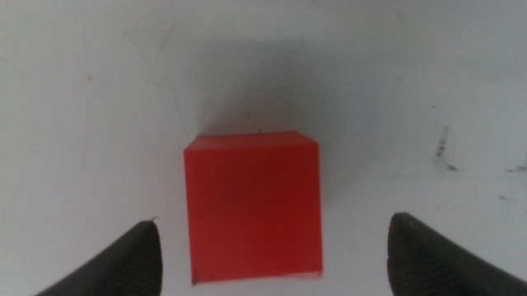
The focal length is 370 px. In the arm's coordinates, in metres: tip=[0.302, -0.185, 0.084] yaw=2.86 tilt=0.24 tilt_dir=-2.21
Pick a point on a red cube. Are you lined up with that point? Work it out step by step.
Red cube: at (251, 206)
Where the gripper would land: (275, 226)
Gap right in the picture ≈ -0.007 m
Gap up in the picture ≈ 0.007 m
Picture right, in the arm's axes = (cos(yaw), sin(yaw)) = (cos(2.86), sin(2.86)) = (-0.961, 0.278)
Picture up, in the arm's axes = (-sin(yaw), cos(yaw)) = (-0.278, -0.961)
Move = gap right × picture right + gap up × picture up = -0.007 × (-0.961, 0.278) + 0.007 × (-0.278, -0.961) = (0.005, -0.009) m
Target = tip + move = (0.302, -0.185) + (0.005, -0.009) = (0.307, -0.194) m
Distance to move = √(0.005² + (-0.009)²) = 0.010 m
Lined up (within 0.02 m)? 0.010 < 0.02, so yes
